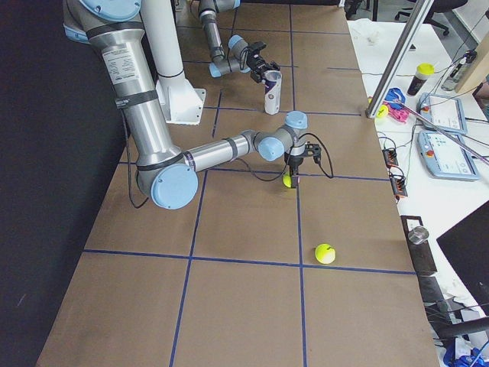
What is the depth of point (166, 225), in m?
1.096
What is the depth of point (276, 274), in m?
0.990
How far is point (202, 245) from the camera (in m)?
1.055
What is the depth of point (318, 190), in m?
1.191
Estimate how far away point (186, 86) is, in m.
1.360
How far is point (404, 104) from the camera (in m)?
1.627
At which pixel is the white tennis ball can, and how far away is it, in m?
(273, 77), 1.332 m
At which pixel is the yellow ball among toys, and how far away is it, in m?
(383, 112), 1.545 m
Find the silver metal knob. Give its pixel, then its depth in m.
(417, 235), 1.080 m
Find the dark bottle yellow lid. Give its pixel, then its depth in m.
(423, 69), 1.561 m
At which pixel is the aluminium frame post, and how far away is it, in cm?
(418, 21), 103.2 cm
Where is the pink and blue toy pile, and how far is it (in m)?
(397, 108), 1.610 m
